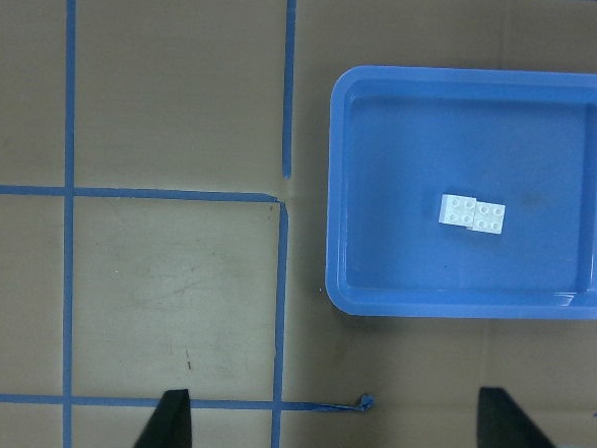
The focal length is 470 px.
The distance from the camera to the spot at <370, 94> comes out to 526 mm.
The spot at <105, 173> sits 530 mm from the camera.
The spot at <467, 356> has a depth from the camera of 549 mm.
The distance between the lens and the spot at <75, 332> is 539 mm.
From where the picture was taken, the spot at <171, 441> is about 123 mm away.
